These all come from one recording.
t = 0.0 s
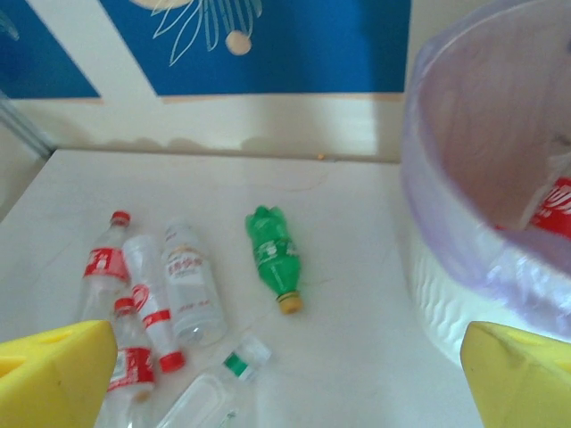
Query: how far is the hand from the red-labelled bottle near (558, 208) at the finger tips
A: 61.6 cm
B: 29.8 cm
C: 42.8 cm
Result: B: 29.8 cm
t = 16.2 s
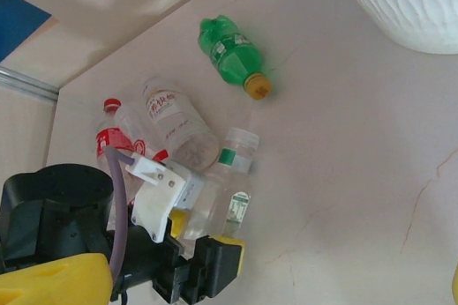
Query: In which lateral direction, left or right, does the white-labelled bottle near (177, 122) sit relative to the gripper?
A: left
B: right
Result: A: left
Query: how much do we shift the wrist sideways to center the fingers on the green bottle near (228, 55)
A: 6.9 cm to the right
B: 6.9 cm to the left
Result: B: 6.9 cm to the left
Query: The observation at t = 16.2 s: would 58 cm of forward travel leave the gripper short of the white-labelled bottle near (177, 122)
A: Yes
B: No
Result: B: No
